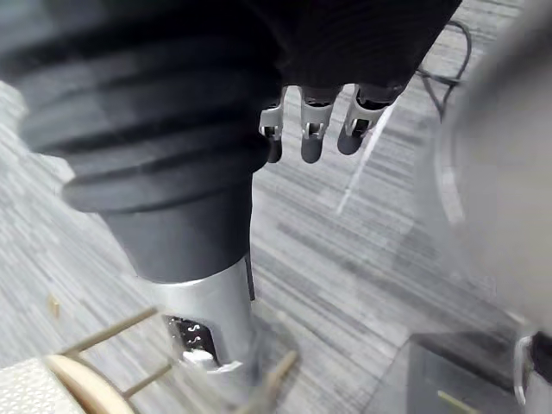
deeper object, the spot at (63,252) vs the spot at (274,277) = The spot at (63,252).
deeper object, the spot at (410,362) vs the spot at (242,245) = The spot at (410,362).
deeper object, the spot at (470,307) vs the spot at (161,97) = The spot at (470,307).
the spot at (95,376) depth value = 54.8 centimetres.
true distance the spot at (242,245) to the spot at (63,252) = 196.5 centimetres.
